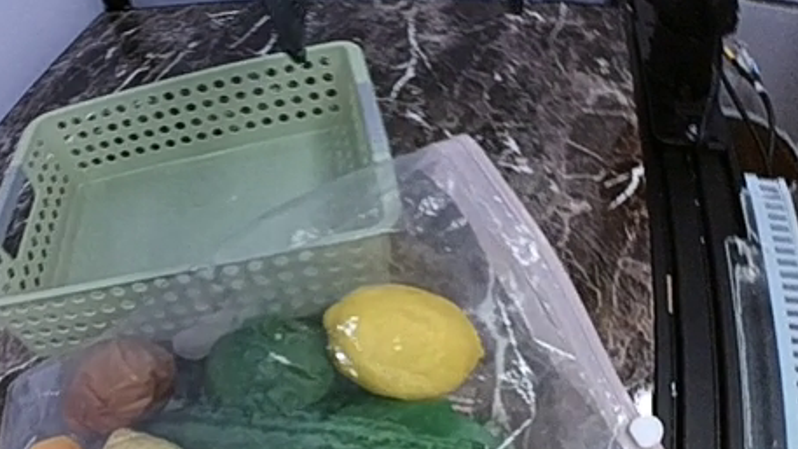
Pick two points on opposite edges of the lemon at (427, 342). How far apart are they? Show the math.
Actual span ≈ 8.2 cm
Edges: (330, 342), (481, 342)
Span in the image = 481 - 330 = 151 px
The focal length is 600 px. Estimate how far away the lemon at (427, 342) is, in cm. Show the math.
Depth = focal length × actual span / span in the image = 600 × 8.2 / 151 = 32.6 cm
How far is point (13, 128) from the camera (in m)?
0.637
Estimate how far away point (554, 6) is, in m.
0.612
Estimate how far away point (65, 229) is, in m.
0.482
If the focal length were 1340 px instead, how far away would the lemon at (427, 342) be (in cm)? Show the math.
Depth = focal length × actual span / span in the image = 1340 × 8.2 / 151 = 72.8 cm
